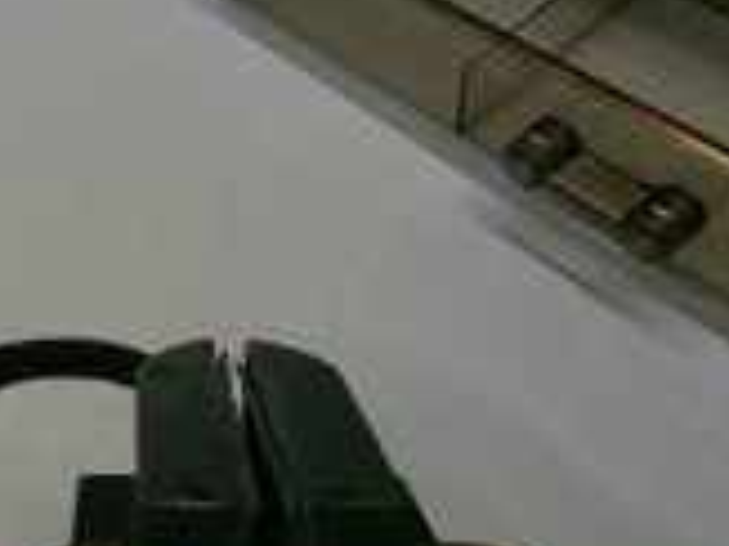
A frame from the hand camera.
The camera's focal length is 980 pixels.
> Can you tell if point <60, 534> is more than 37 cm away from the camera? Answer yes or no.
No.
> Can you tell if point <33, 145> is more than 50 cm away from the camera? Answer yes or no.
No.
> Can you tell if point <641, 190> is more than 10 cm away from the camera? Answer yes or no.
Yes.
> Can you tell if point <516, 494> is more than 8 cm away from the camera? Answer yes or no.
Yes.
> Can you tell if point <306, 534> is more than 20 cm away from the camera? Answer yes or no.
No.
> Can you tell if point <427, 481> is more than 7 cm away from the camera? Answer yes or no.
Yes.
